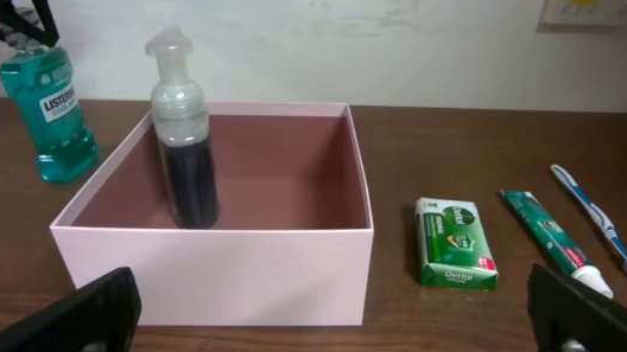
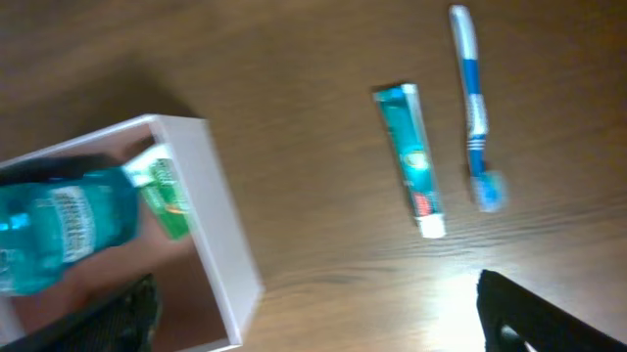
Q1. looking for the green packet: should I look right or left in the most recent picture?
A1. left

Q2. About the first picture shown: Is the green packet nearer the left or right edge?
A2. right

